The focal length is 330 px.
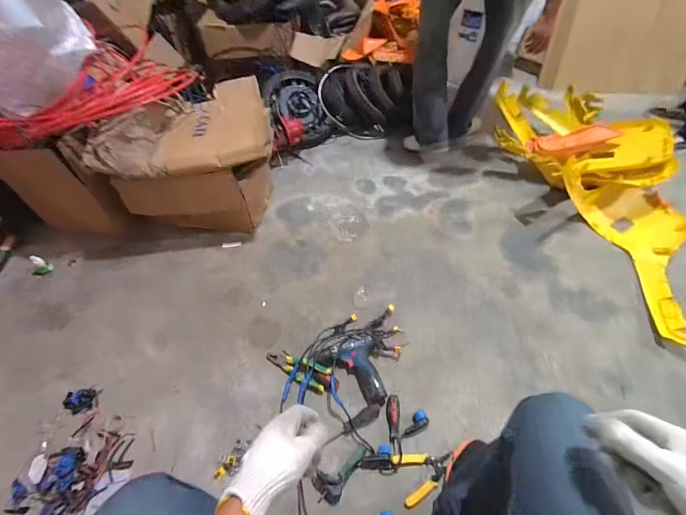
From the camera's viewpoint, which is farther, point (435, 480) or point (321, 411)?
point (321, 411)

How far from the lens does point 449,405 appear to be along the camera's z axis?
2.965 feet

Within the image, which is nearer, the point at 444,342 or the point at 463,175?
the point at 444,342

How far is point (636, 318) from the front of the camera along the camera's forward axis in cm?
104.4

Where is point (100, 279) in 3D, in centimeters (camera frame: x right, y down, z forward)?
(-88.1, 7.9, 119.2)

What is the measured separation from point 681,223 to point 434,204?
87.7 cm

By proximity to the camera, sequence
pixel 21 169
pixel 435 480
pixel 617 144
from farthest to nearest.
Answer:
pixel 617 144
pixel 21 169
pixel 435 480

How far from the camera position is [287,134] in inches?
58.17

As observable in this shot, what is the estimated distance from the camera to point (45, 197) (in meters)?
1.235

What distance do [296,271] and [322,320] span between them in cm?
22.8

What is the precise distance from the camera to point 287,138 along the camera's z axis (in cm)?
149.0

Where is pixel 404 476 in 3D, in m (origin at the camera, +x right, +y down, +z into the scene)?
(0.149, 0.532, 0.796)

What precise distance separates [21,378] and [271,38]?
68.28 inches

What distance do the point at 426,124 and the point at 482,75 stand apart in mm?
279

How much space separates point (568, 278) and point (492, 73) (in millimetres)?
845

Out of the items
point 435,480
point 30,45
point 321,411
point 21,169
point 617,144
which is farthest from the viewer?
point 617,144

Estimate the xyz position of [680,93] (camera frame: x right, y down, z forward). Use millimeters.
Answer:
(1677, -815, 1631)

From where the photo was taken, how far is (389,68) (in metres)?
1.558

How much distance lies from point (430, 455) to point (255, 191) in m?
1.070

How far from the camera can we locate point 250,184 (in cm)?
129.1

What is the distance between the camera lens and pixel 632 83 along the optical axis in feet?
5.744

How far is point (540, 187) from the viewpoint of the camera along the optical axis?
4.545 feet
